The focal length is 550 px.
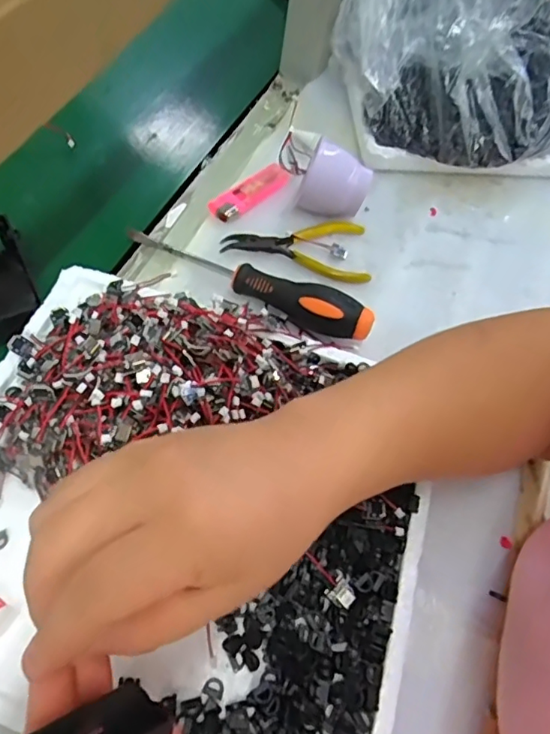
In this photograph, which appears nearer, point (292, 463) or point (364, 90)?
point (292, 463)

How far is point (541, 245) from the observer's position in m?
0.487

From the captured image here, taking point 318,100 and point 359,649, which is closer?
point 359,649

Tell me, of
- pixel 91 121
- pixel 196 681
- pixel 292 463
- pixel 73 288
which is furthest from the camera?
pixel 91 121

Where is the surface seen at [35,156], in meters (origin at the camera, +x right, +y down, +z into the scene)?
(-0.210, -0.185, 0.469)

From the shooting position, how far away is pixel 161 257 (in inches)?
16.49

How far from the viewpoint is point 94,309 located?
0.348 m

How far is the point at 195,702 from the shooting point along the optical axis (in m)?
0.263

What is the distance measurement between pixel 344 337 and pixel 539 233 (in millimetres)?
238

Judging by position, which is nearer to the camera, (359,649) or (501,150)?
(359,649)

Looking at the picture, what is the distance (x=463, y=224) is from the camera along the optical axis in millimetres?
486

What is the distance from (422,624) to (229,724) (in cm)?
12.0

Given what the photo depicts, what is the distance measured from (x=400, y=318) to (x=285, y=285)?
0.093 m

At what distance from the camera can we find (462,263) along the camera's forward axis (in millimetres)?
462

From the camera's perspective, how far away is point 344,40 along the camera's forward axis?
1.633ft

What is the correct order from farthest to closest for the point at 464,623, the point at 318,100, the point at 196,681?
1. the point at 318,100
2. the point at 464,623
3. the point at 196,681

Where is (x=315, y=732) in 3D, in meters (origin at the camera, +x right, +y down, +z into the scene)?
(0.019, 0.172, 0.260)

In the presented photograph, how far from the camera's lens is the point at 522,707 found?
8.72 inches

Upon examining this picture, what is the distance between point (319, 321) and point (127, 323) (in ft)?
0.450

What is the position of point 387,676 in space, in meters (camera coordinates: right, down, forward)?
(0.056, 0.153, 0.275)

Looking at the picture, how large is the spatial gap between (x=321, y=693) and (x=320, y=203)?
344mm

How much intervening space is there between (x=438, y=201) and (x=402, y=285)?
107mm

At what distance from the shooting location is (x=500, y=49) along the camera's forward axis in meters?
0.473
